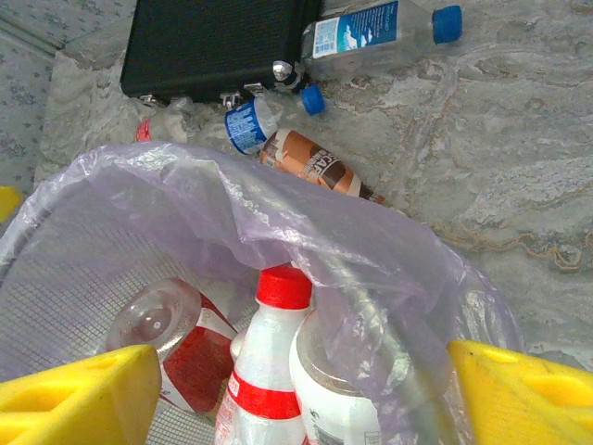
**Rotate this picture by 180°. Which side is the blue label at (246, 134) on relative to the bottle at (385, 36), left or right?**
right

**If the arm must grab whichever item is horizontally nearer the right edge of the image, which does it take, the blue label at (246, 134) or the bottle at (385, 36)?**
the bottle

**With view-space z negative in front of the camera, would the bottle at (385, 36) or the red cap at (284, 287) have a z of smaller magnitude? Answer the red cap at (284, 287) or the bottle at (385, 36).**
the red cap

